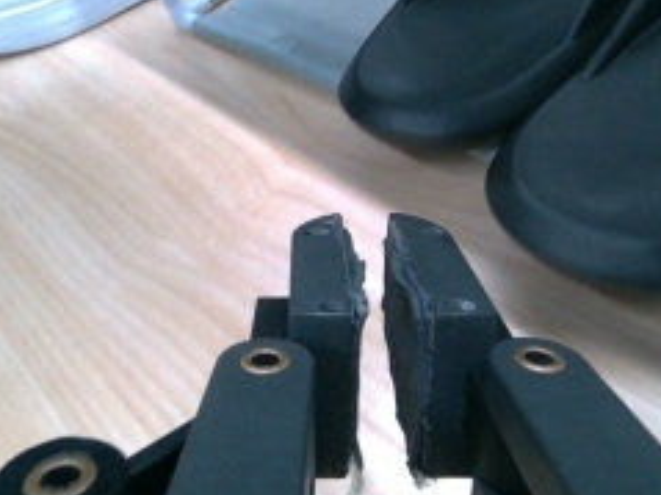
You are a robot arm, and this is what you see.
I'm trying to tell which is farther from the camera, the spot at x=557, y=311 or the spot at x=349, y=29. spot at x=349, y=29
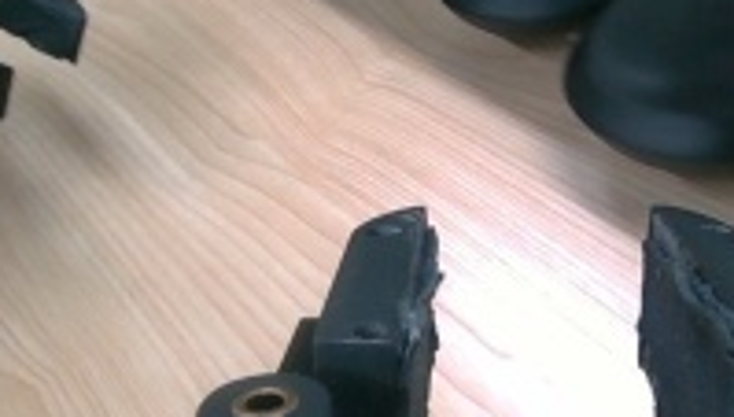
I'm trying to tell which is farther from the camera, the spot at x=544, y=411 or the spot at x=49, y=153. spot at x=49, y=153
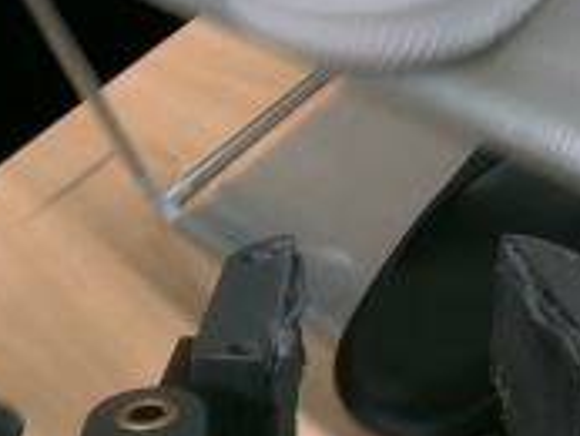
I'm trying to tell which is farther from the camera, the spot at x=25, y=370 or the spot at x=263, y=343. spot at x=25, y=370
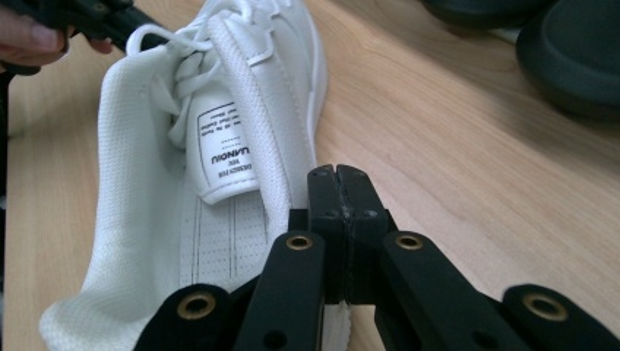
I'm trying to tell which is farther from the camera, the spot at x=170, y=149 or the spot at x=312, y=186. spot at x=170, y=149
